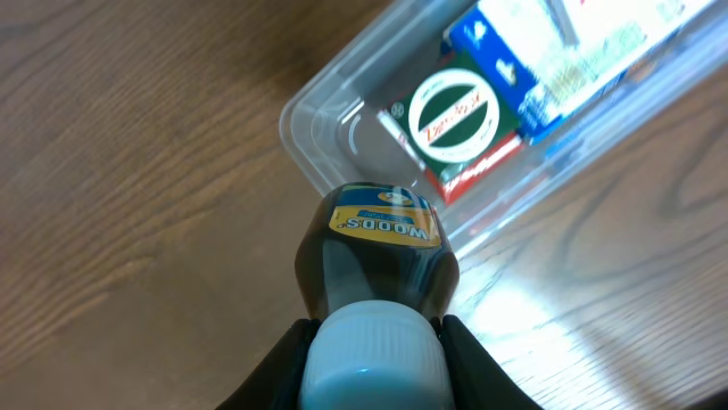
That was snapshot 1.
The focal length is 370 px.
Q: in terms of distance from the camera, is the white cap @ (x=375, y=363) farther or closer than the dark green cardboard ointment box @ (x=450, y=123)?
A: closer
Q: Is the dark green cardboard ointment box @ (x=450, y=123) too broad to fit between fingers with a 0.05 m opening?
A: yes
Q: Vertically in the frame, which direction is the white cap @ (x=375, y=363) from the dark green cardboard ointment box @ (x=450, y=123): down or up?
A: down
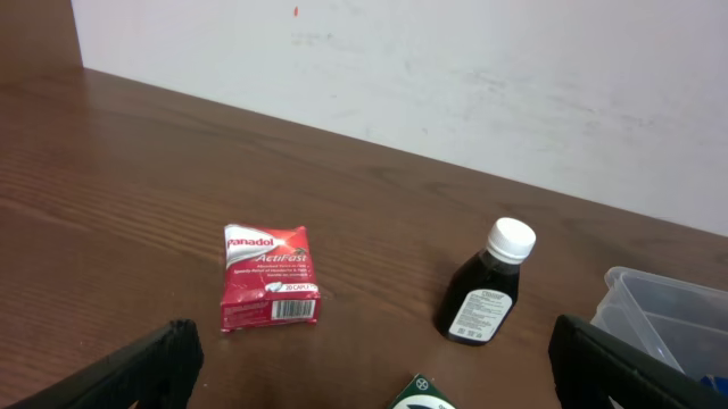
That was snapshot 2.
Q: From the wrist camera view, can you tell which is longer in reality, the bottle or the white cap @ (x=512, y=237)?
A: the bottle
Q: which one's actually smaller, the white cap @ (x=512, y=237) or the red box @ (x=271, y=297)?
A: the white cap
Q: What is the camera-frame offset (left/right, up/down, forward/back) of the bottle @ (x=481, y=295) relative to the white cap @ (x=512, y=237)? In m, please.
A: 0.014 m left, 0.045 m down and 0.022 m forward
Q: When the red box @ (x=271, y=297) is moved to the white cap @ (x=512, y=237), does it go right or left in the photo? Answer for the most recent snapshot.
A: right
